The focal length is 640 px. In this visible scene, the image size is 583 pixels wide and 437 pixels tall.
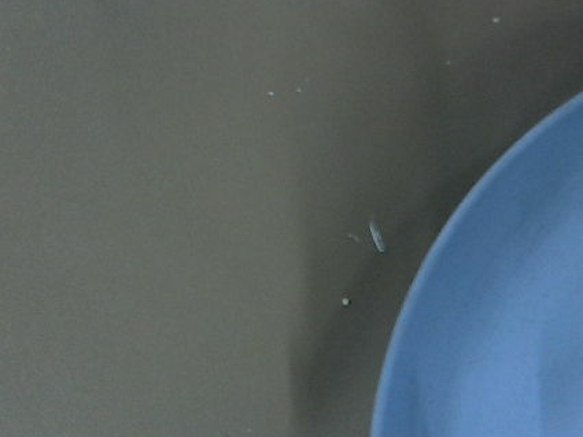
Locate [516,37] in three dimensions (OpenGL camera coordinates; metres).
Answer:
(0.065, 0.053, -0.182)

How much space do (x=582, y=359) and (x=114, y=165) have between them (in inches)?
5.73

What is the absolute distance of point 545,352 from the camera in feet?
0.60

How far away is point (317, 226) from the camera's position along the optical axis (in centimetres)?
18.5

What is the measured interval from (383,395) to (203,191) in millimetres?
75

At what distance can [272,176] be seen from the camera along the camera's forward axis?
0.604ft

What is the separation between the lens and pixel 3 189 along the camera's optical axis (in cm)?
18.5

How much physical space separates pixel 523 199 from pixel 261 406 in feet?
0.31

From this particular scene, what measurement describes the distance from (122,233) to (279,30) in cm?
7.4

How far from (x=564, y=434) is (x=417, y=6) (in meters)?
0.13

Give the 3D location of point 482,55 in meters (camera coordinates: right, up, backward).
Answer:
(0.055, 0.047, -0.182)

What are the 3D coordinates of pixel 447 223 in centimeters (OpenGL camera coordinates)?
(4.2, -0.1, -17.2)

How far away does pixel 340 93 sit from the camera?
0.600 feet

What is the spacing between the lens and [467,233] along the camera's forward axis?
0.539ft

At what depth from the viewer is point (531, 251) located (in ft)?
0.59

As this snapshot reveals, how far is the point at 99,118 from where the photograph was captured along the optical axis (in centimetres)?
18.4

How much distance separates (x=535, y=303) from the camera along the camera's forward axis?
18.2cm

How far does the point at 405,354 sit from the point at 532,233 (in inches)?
1.98
